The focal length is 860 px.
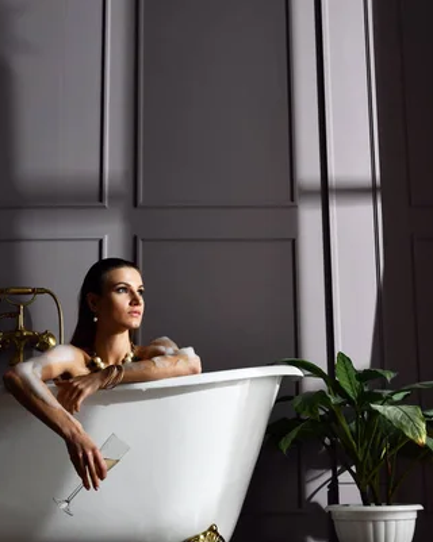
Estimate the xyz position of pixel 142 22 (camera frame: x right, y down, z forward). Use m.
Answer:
(-0.24, -0.83, 2.83)

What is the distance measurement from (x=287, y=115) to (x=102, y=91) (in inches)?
24.0

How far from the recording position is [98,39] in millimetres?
2816

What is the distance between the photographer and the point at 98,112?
2770 millimetres

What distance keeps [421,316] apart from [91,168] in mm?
1132

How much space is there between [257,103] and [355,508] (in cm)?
132

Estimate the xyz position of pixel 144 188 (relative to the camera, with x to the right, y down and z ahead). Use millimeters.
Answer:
(-230, -263, 2722)

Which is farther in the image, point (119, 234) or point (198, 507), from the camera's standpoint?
point (119, 234)

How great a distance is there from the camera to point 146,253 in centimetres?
267

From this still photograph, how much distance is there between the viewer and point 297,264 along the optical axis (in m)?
2.69

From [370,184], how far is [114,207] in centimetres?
81

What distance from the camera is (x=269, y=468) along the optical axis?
2.55 metres

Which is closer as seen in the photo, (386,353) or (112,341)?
(112,341)

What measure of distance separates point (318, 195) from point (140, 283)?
0.85 metres

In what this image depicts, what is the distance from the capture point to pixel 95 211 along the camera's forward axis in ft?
8.84

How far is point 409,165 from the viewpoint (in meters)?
2.77

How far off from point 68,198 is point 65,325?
409 millimetres

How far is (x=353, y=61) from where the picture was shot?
2.82 metres

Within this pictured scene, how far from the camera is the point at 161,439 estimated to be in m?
1.91

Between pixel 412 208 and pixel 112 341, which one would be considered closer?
pixel 112 341

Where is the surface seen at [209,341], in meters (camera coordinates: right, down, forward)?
(-0.02, 0.21, 2.62)
